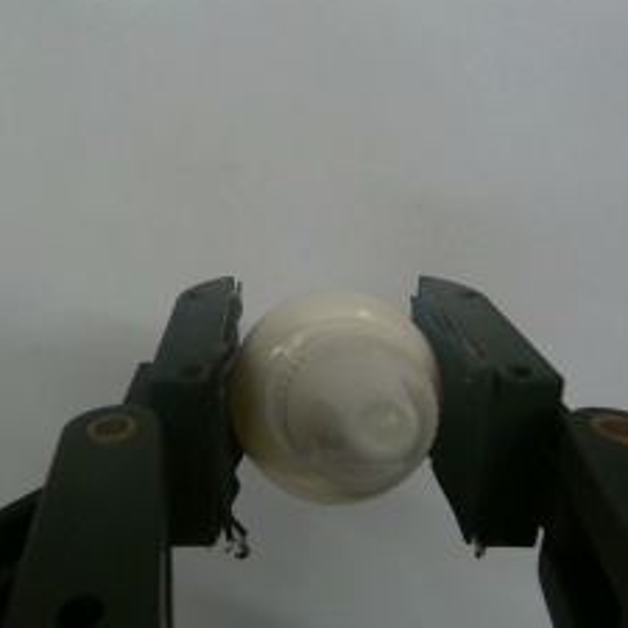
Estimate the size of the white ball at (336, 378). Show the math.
Real size ≈ 2.9 cm
Edges: (336, 294), (336, 503)
Size in pixels = 503 - 294 = 209 px
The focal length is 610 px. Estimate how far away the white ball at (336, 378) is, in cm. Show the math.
Depth = focal length * real size / size in pixels = 610 * 2.9 / 209 = 8.5 cm
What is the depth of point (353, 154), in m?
0.18
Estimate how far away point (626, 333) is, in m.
0.17
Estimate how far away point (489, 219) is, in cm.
17.4
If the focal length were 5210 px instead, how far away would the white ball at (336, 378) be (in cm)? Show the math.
Depth = focal length * real size / size in pixels = 5210 * 2.9 / 209 = 72.3 cm
